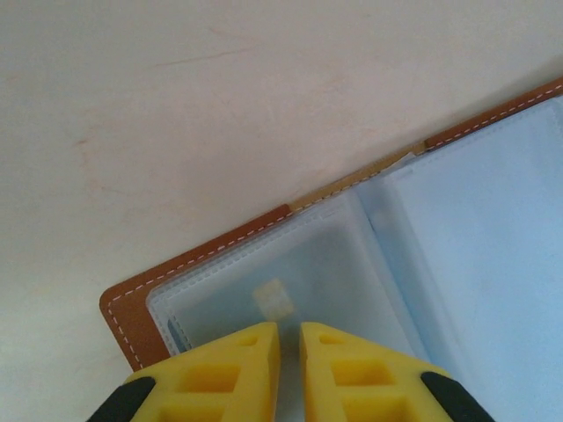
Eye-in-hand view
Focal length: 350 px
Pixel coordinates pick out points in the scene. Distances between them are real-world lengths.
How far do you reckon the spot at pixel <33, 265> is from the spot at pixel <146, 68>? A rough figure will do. 0.06 m
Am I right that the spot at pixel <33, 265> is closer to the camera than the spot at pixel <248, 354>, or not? No
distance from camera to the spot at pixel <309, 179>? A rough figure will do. 0.10 m
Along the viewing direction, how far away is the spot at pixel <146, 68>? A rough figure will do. 0.09 m
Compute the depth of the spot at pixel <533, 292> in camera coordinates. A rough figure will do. 0.11 m
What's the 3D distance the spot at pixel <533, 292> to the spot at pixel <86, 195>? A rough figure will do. 0.14 m
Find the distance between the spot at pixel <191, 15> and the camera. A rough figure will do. 0.09 m
